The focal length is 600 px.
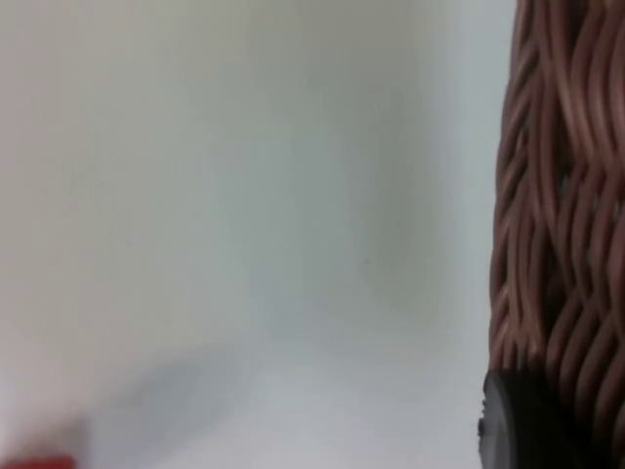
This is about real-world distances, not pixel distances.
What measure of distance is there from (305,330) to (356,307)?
0.03 meters

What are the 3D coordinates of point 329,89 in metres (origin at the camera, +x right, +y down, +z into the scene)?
(0.006, -0.069, 0.267)

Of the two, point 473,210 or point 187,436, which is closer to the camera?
point 187,436

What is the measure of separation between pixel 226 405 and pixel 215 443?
1.7 cm

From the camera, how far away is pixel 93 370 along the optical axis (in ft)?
0.79

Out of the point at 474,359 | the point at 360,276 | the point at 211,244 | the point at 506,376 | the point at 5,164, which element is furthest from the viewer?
the point at 474,359

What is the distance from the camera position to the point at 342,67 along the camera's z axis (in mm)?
268

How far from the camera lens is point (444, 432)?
0.32m

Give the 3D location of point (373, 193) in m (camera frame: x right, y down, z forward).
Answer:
(0.027, -0.024, 0.283)

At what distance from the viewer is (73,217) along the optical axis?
0.23m

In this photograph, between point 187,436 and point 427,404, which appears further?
point 427,404

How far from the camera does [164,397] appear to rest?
0.832 feet

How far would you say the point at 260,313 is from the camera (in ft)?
0.88

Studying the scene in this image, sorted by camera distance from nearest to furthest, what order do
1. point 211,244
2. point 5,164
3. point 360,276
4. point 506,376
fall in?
point 506,376 → point 5,164 → point 211,244 → point 360,276

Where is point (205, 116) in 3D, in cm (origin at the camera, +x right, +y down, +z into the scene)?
(-4.5, -5.3, 24.6)

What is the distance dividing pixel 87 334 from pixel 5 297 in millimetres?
33

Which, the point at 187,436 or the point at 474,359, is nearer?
the point at 187,436

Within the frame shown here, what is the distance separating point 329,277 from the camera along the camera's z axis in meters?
0.28

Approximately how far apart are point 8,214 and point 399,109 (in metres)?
0.17

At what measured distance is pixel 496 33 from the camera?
30.0 centimetres

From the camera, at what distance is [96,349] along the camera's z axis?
0.24 m

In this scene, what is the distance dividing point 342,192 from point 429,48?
8.1 centimetres
